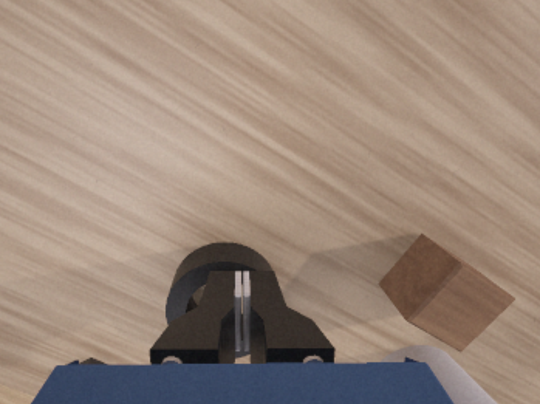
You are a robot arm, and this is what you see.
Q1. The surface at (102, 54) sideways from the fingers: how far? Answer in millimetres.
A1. 51 mm to the left

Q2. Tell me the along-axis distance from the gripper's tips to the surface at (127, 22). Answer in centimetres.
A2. 2.6 cm

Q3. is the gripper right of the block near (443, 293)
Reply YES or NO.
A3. NO

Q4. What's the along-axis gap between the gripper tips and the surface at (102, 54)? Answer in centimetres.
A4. 2.5 cm

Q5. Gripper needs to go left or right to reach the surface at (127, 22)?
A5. Left

